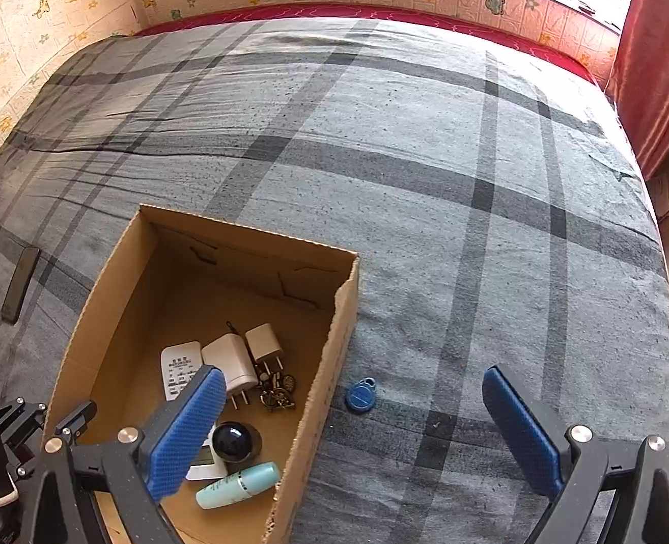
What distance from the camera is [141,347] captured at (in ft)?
0.95

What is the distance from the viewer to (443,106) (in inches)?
17.84

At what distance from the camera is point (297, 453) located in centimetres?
16.0

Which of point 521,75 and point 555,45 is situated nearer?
point 521,75

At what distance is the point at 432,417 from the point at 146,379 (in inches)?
11.71

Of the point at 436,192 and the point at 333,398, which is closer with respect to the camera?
the point at 333,398

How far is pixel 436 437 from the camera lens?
0.803 ft

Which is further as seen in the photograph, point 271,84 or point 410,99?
point 271,84

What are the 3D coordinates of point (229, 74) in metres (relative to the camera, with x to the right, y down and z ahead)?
(-0.233, -0.423, 0.551)

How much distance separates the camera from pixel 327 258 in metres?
0.23

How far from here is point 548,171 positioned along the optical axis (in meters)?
0.38

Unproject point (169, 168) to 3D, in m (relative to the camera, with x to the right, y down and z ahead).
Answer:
(-0.265, -0.164, 0.433)

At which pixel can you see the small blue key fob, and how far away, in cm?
[361, 396], 26.8 cm

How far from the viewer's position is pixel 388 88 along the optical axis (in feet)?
1.58

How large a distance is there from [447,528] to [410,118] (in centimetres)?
53.4

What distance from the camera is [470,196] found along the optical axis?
364 mm

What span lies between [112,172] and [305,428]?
56.3 cm

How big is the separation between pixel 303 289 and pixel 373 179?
184 millimetres
